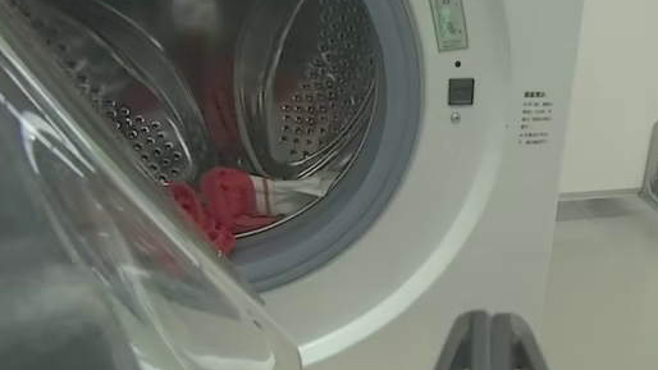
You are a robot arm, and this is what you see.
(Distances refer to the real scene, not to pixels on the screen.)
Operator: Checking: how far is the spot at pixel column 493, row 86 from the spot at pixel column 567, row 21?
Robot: Roughly 7 centimetres in a straight line.
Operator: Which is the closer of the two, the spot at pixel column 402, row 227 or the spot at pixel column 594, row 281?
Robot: The spot at pixel column 402, row 227 is closer to the camera.
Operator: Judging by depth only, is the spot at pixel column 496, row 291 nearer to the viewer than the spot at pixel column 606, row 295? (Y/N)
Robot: Y
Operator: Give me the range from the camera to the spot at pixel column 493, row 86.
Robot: It's roughly 47 centimetres from the lens.
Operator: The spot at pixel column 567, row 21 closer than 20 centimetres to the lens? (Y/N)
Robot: N
